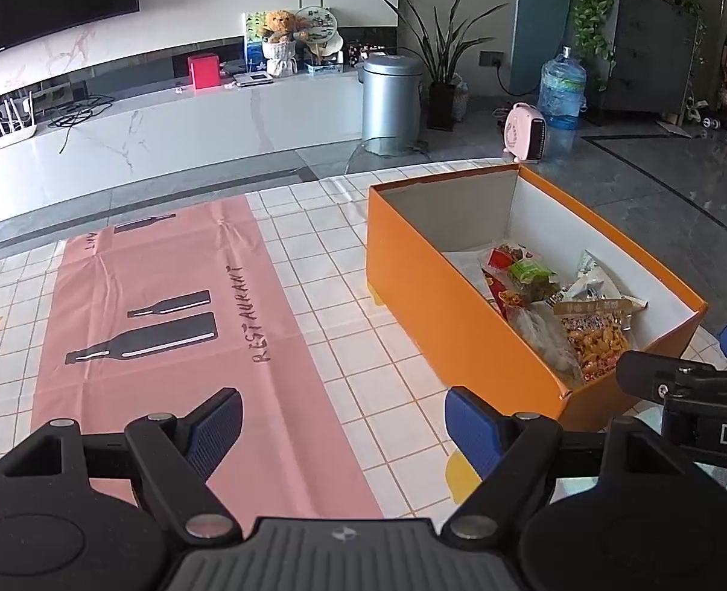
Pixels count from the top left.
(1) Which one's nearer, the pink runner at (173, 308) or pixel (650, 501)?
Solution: pixel (650, 501)
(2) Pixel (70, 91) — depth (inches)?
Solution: 59.2 inches
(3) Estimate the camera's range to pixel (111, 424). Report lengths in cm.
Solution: 35.6 centimeters
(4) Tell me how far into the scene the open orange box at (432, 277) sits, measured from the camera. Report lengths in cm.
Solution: 38.4 centimeters
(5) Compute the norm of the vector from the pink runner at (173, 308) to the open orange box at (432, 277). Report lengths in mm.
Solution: 294 millimeters
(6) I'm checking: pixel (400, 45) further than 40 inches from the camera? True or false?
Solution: true
